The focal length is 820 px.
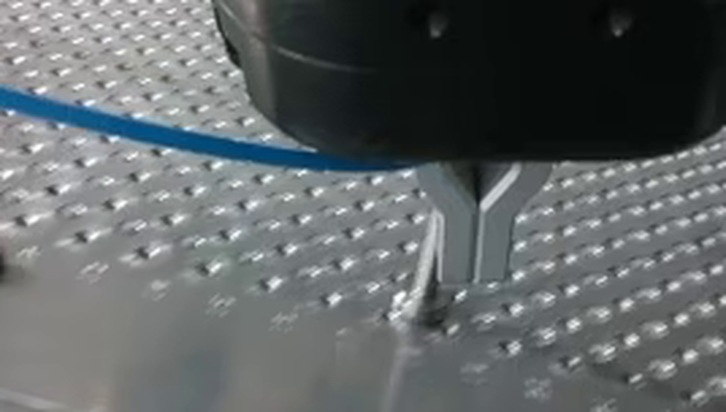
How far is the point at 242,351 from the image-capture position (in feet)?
0.788

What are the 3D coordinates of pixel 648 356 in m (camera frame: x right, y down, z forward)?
(0.095, 0.050, 0.270)

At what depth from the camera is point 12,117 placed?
32.1 cm

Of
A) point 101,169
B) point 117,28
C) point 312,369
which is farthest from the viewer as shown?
point 117,28

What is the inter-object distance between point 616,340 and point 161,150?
18.2 cm

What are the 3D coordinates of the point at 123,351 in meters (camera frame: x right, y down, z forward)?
(-0.066, 0.040, 0.232)

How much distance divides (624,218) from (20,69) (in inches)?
10.26

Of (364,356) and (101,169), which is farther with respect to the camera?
(101,169)

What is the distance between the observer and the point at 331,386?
0.234 meters

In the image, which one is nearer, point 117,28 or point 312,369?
point 312,369

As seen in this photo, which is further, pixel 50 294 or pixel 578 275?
pixel 578 275

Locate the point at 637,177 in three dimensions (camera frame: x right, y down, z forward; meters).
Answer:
(0.127, -0.013, 0.374)

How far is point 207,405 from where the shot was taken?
22.1 centimetres

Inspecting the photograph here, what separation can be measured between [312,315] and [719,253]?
179mm

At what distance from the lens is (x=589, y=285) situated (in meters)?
0.297

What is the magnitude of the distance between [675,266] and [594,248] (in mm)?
32

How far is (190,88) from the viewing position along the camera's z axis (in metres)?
0.369

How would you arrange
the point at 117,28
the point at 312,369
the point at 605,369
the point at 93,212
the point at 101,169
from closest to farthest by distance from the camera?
the point at 312,369
the point at 605,369
the point at 93,212
the point at 101,169
the point at 117,28

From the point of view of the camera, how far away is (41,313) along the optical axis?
239 millimetres

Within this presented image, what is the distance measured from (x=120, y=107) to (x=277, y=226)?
0.314ft

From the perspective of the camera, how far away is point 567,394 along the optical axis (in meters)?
0.248

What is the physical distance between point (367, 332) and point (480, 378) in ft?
0.124

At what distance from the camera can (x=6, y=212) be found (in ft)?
0.896
